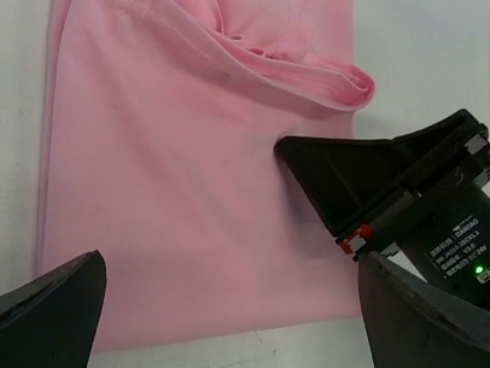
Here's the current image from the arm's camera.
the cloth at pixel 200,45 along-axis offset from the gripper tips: 16.5 centimetres
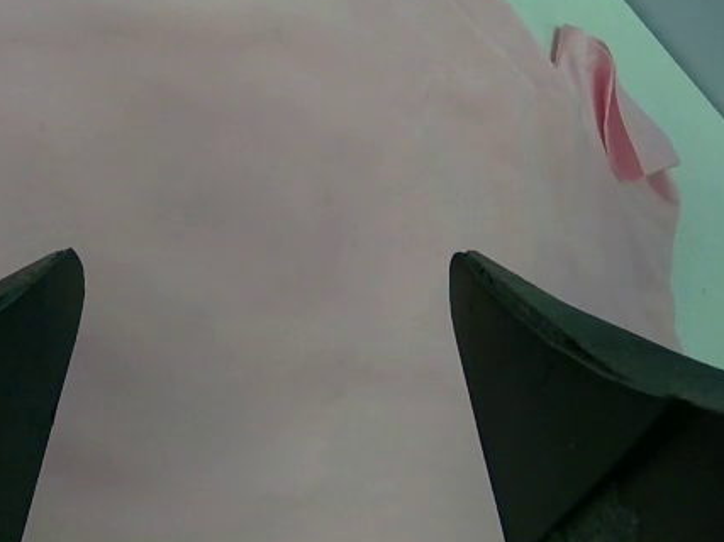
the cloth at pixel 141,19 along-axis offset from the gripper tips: 16.3 centimetres
